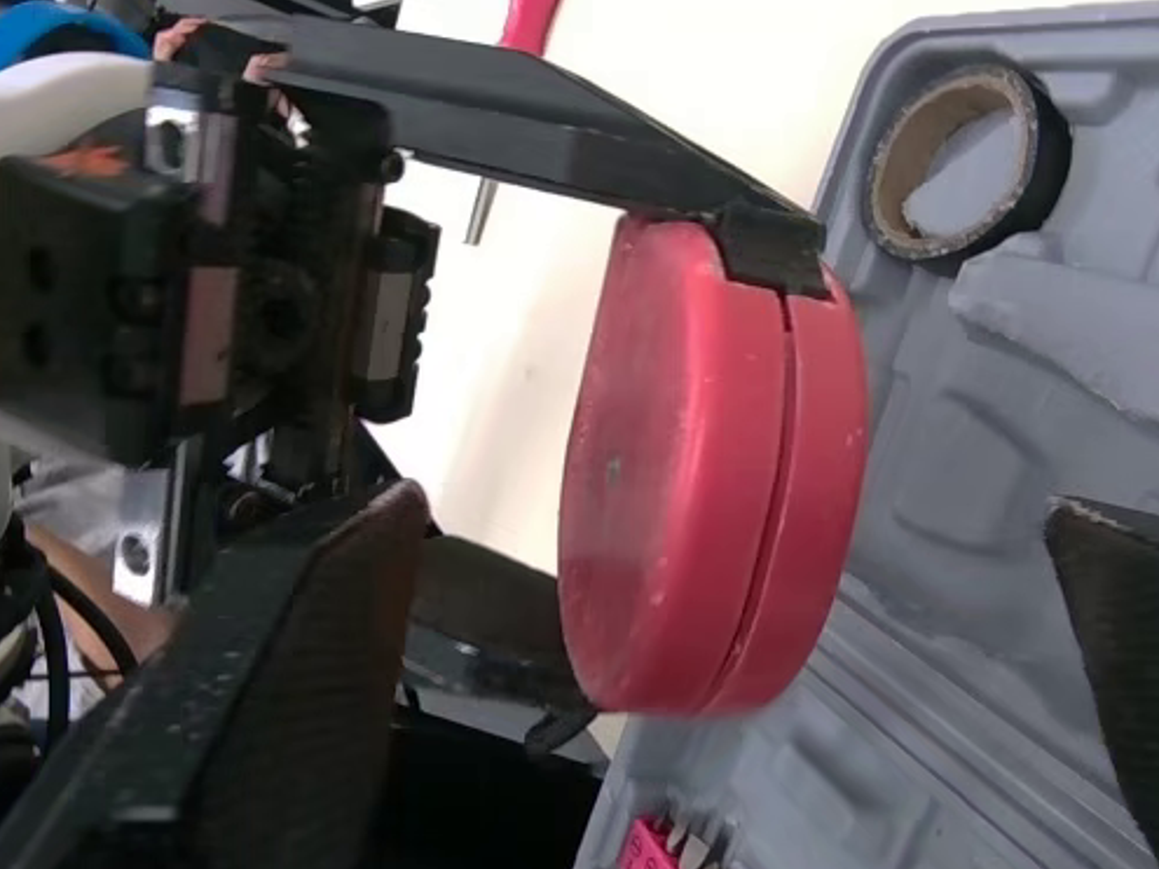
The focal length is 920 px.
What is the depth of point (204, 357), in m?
0.12
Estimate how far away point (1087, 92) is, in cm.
16.2
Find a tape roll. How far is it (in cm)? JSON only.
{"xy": [977, 92], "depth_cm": 18.3}
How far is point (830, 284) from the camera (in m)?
0.09
